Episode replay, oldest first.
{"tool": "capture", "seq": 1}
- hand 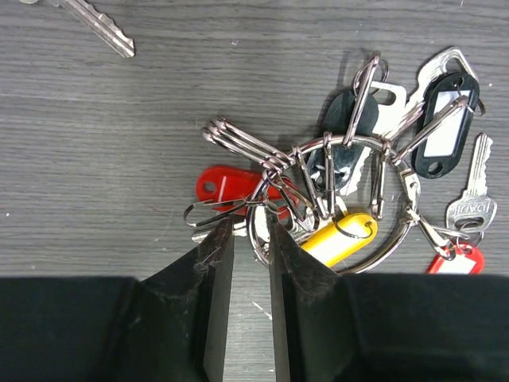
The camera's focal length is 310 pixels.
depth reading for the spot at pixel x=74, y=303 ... 3 cm
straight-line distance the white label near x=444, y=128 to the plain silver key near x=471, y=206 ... 5 cm
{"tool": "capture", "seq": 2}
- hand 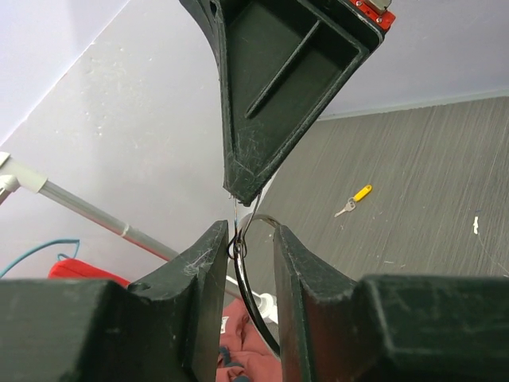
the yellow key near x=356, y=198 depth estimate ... 69 cm
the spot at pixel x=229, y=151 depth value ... 13 cm
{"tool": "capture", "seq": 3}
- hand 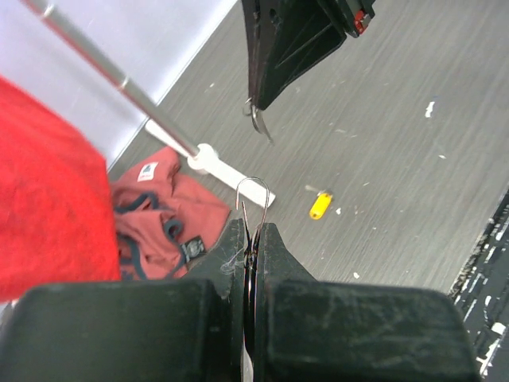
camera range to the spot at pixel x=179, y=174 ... 65 cm
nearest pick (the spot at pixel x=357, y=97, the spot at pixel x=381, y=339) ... the spot at pixel x=381, y=339
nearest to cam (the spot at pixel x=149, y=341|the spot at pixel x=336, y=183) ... the spot at pixel x=149, y=341
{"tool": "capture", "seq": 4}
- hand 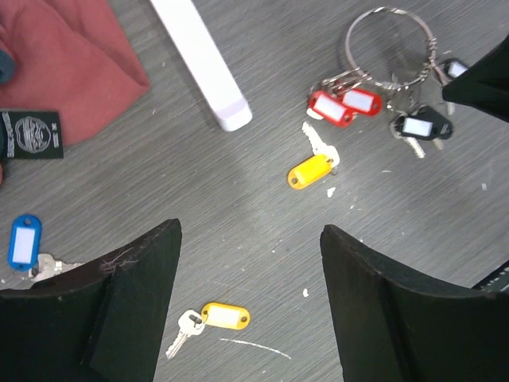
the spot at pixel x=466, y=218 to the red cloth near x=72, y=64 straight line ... 41 cm
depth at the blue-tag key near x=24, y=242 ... 26 cm
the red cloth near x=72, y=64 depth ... 24 cm
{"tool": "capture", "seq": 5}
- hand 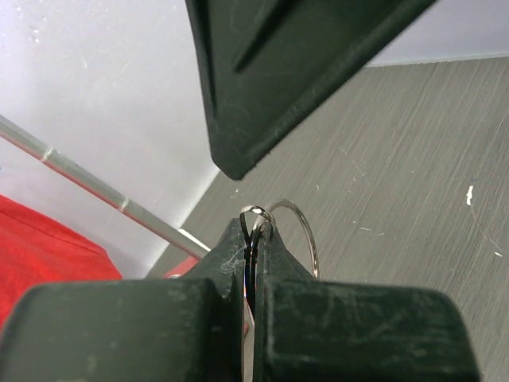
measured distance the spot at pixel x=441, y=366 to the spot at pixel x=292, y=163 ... 66 cm
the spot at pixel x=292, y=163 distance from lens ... 68 cm
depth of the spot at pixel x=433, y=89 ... 57 cm
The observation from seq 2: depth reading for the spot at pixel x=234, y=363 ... 61 cm
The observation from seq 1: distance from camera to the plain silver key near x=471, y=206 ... 16 cm
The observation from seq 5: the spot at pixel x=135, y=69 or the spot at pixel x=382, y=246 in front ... the spot at pixel x=382, y=246
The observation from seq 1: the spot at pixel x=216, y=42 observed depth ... 12 cm
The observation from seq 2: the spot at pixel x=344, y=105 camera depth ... 93 cm
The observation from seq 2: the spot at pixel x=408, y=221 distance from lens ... 58 cm
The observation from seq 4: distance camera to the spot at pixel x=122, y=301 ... 8 cm
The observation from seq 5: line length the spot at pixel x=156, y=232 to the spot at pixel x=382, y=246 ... 35 cm
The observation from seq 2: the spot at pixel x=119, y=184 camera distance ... 72 cm
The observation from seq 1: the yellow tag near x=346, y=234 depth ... 16 cm
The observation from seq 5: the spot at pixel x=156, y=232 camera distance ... 49 cm
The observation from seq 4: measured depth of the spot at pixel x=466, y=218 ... 35 cm
